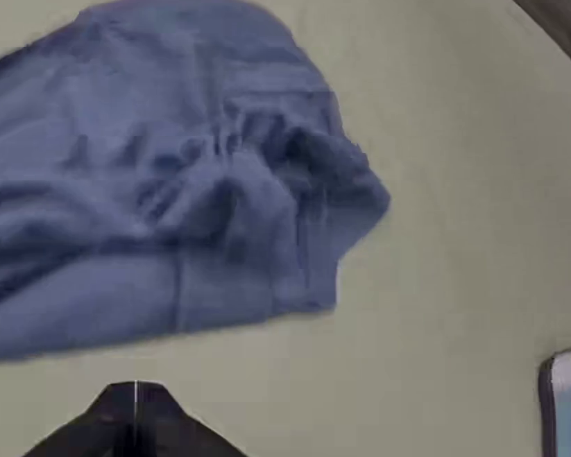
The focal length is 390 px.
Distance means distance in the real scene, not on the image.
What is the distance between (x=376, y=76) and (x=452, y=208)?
0.483 ft

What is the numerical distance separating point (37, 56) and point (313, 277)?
319mm

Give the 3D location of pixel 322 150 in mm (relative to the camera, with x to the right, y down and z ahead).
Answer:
(27, -53, 273)

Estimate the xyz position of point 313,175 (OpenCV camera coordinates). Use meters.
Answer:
(0.020, -0.036, 0.276)

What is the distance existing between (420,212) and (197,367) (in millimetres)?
183

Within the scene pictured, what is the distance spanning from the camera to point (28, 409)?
16.2cm

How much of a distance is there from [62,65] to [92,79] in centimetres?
4.4

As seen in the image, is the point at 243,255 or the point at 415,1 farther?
the point at 415,1

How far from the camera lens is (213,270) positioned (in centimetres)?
22.5

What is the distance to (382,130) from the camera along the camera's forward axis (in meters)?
0.318

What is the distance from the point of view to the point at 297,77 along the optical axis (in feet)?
1.058

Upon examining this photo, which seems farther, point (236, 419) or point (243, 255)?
point (243, 255)

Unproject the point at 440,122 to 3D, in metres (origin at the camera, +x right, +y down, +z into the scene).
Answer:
(0.143, -0.089, 0.338)

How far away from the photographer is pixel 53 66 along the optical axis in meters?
0.296

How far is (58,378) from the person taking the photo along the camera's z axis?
0.579 ft

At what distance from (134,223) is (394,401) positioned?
0.181 m

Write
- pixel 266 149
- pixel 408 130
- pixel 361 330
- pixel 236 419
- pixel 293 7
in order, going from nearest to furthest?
1. pixel 236 419
2. pixel 361 330
3. pixel 266 149
4. pixel 408 130
5. pixel 293 7

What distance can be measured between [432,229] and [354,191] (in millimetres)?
62

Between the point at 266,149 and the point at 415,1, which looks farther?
the point at 415,1

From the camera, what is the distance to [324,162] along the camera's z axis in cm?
27.4

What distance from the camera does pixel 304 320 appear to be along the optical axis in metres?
0.223

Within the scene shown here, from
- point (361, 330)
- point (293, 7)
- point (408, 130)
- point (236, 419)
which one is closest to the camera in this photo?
point (236, 419)

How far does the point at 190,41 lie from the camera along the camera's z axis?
1.028 feet
